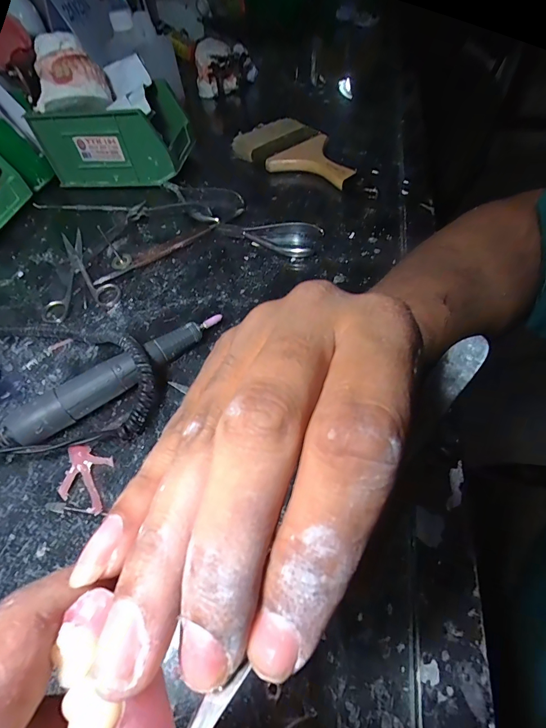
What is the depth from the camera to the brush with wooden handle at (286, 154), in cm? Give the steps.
Edges: (232, 141), (355, 172)
True size across the view ~ 16.6 cm
Apparent size = sqrt((355 - 232)**2 + (172 - 141)**2) = 127 px
Focal length ~ 360 px
Depth = focal length * true size / apparent size = 360 * 16.6 / 127 = 47.1 cm
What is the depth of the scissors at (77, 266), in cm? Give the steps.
Edges: (62, 233), (62, 322)
True size across the view ~ 9.1 cm
Apparent size = 322 - 233 = 89 px
Depth = focal length * true size / apparent size = 360 * 9.1 / 89 = 36.8 cm
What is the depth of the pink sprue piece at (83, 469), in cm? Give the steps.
Edges: (110, 456), (95, 516)
True size across the view ~ 4.0 cm
Apparent size = sqrt((110 - 95)**2 + (516 - 456)**2) = 62 px
Depth = focal length * true size / apparent size = 360 * 4.0 / 62 = 23.2 cm
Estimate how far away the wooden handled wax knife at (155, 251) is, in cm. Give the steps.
Edges: (94, 282), (218, 225)
True size across the view ~ 14.1 cm
Apparent size = sqrt((218 - 94)**2 + (282 - 225)**2) = 136 px
Depth = focal length * true size / apparent size = 360 * 14.1 / 136 = 37.3 cm
